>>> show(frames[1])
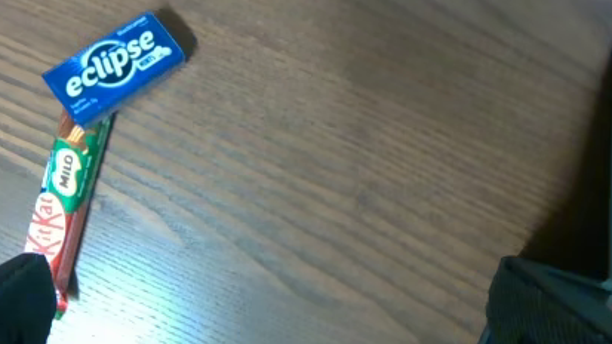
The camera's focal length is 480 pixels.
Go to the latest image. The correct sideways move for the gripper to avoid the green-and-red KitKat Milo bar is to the right.
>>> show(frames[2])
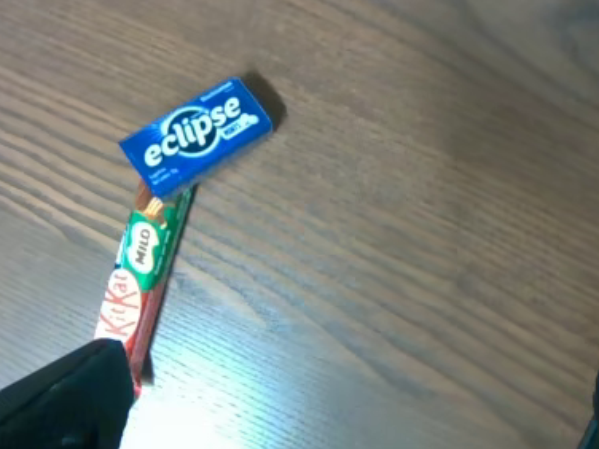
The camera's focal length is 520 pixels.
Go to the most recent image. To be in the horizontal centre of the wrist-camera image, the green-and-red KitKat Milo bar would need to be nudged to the right.
